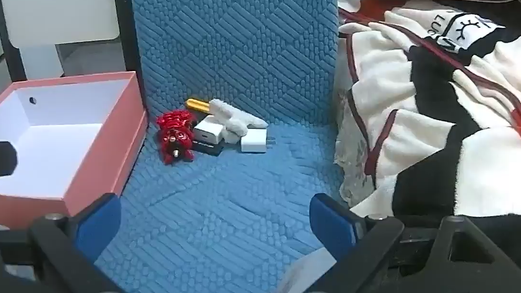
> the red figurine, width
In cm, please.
Around 6.0 cm, I'd say.
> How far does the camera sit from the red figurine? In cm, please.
62.0 cm.
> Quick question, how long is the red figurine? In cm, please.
Roughly 8.6 cm at its longest.
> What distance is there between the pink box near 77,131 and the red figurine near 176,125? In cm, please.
Approximately 25.1 cm.
